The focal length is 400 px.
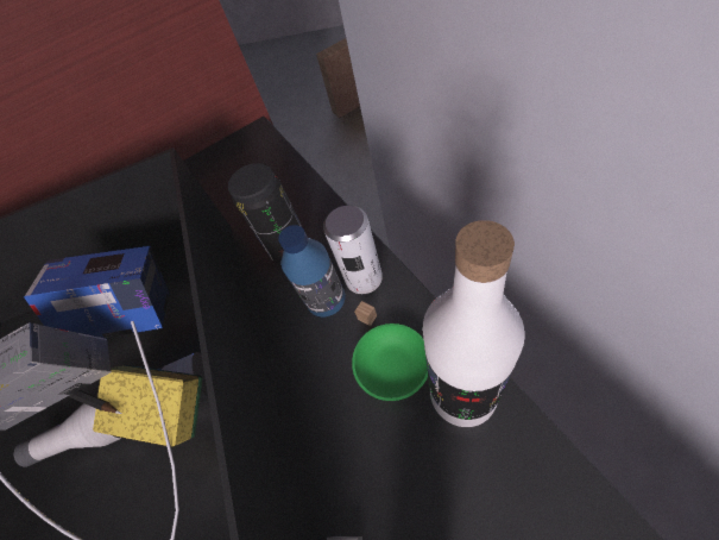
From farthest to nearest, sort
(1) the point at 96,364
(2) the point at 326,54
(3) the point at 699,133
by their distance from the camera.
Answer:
(2) the point at 326,54
(1) the point at 96,364
(3) the point at 699,133

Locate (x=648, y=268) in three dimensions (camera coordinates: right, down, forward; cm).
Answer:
(36.8, -0.2, 50.1)

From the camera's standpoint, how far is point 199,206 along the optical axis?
53.0 cm

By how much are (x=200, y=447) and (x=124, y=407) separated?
0.107 meters

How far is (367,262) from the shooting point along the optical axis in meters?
0.491

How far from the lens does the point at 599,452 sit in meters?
0.942

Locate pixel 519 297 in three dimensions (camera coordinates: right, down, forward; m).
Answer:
(0.340, 0.059, 0.836)

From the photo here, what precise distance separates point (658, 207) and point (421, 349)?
1.020 ft

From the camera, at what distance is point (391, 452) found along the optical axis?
442 millimetres

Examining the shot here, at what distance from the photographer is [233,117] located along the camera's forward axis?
2.575ft

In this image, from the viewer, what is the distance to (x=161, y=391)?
414 mm

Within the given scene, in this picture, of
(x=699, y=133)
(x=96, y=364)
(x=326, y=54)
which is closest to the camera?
(x=699, y=133)

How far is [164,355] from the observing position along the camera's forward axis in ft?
1.827

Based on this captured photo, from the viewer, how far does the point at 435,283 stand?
4.127 feet

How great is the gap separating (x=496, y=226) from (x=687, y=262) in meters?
0.381

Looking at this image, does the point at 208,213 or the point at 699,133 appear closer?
the point at 699,133

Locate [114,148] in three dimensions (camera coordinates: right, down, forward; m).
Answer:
(-0.434, -0.216, 0.702)

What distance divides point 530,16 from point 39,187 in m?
0.788

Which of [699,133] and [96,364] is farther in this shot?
[96,364]

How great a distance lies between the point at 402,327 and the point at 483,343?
22.7cm

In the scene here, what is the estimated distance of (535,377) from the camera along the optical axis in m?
1.011

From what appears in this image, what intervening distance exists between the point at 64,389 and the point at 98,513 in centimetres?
16.1
